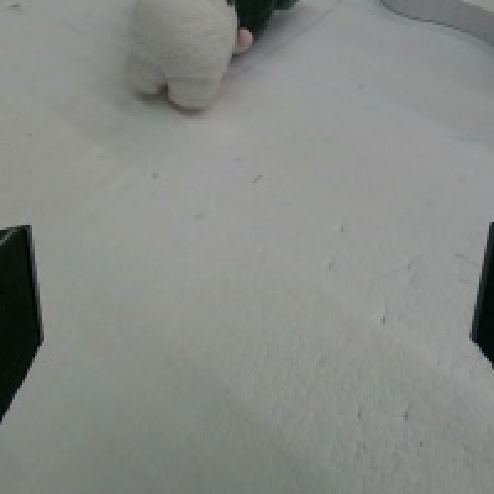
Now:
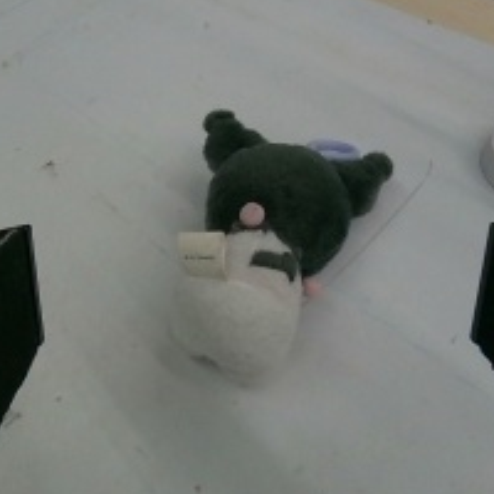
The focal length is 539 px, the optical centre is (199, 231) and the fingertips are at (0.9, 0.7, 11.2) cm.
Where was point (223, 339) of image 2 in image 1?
[174, 30]
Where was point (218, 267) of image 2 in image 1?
out of view
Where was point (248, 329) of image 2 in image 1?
[194, 22]
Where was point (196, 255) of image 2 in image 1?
out of view
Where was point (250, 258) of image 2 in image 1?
out of view
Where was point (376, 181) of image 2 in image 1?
out of view
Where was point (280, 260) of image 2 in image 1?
out of view
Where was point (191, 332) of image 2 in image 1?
[148, 42]
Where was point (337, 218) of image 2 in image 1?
out of view
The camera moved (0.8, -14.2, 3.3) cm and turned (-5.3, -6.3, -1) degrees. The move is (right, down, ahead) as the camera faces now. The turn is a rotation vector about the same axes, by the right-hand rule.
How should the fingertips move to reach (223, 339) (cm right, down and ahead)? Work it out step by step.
Match in image 1: (174, 30)
Lens distortion: small
With the camera's turn undone = (174, 30) rotated by (5.3, 6.3, 1) degrees = (238, -29)
Parallax in y = -29 - 339 = -368 px
Pixels from centre = -29 - 231 = -260 px
Depth = (focal length * move down - pixels from centre * move ahead) / parallax = (539 * (-14.2) - (-260) * 3.3) / (-368) = (-7653.8 - (-858)) / (-368) = -6795.8 / (-368) = 18.5 cm
Right of the camera = (x - centre x) * depth / focal length = (223 - 199) * 18.5 / 539 = 0.8 cm
Down from the camera = (y - centre y) * depth / focal length = (339 - 231) * 18.5 / 539 = 3.7 cm
From the fingertips = (right, down, depth) - fingertips = (0.8, 3.7, 18.5) - (0.9, 0.7, 11.2) = (-0.1, 3.0, 7.3) cm
Would the fingertips close on that exact spot? no
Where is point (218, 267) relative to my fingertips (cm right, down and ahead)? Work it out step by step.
Match in image 1: out of view, so can't triangulate
Estimated depth ~ 18.5 cm
Right of the camera = (x - centre x) * depth / focal length = (218 - 199) * 18.5 / 539 = 0.7 cm
Down from the camera = (y - centre y) * depth / focal length = (267 - 231) * 18.5 / 539 = 1.2 cm
From the fingertips = (right, down, depth) - fingertips = (0.7, 1.2, 18.5) - (0.9, 0.7, 11.2) = (-0.2, 0.5, 7.3) cm
Would the fingertips close on that exact spot? no
